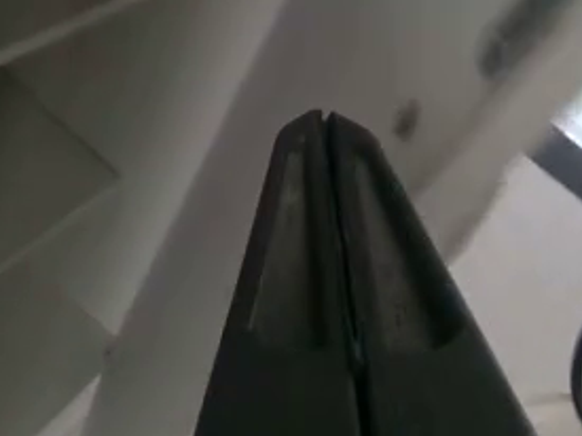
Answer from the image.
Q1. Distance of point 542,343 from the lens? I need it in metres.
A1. 1.066

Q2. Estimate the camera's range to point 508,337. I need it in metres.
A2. 1.053

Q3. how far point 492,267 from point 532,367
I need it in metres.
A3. 0.170

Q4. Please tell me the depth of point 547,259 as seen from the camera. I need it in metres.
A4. 1.183

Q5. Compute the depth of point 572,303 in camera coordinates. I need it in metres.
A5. 1.146

